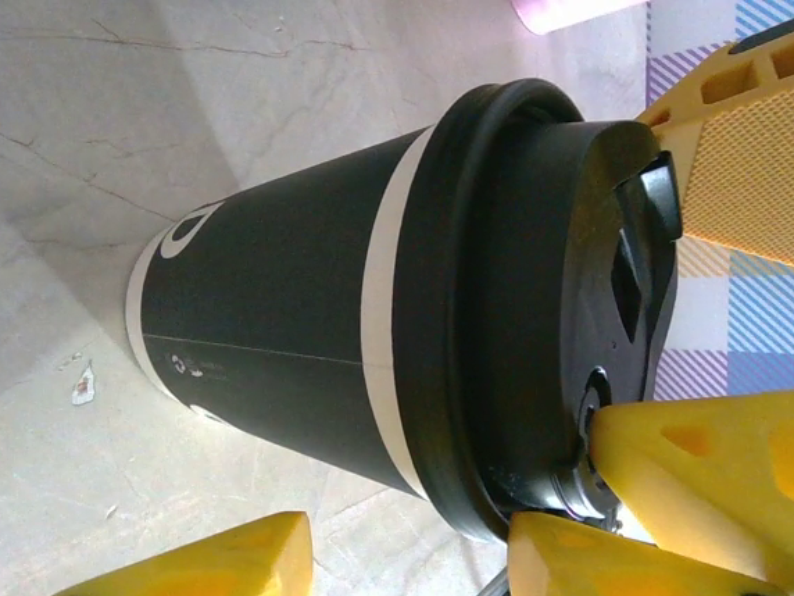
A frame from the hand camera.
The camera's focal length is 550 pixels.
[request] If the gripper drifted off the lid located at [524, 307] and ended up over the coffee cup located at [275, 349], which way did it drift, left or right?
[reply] left
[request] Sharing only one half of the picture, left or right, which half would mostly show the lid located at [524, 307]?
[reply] right
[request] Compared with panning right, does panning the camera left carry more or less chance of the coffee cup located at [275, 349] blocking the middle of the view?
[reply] more
